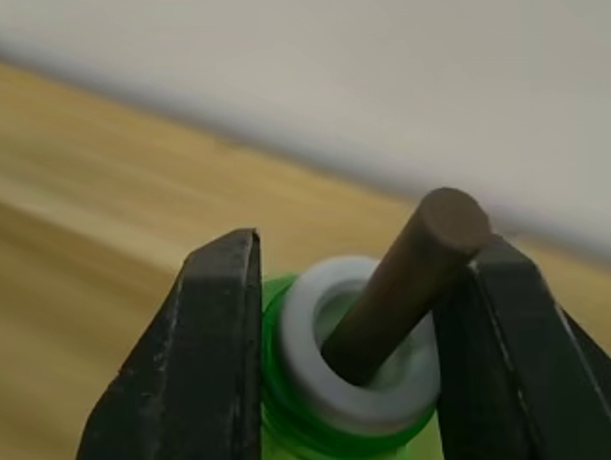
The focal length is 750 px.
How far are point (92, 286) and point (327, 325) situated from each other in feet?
0.554

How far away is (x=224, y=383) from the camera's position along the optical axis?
0.068 meters

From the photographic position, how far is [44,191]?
0.841 ft

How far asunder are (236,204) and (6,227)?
0.079 m

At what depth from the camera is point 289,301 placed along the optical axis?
0.090 meters

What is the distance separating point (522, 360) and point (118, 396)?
0.038 metres

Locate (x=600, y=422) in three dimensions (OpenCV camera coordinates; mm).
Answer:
(26, 17, 67)

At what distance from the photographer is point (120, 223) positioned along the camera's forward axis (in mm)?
252

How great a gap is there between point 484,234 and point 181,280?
32 mm

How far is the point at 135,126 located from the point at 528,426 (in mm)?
223

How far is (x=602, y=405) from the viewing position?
0.069 meters

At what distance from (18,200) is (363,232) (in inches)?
4.73

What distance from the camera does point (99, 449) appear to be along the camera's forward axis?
6.5cm

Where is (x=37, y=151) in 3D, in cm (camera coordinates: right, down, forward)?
(-9.7, -2.8, 26.3)

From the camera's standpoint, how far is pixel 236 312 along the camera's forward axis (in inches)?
2.94

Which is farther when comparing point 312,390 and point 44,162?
point 44,162

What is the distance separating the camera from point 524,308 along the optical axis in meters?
0.075

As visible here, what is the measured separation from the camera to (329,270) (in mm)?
92

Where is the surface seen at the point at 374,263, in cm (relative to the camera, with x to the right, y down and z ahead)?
(0.8, 0.4, 9.1)
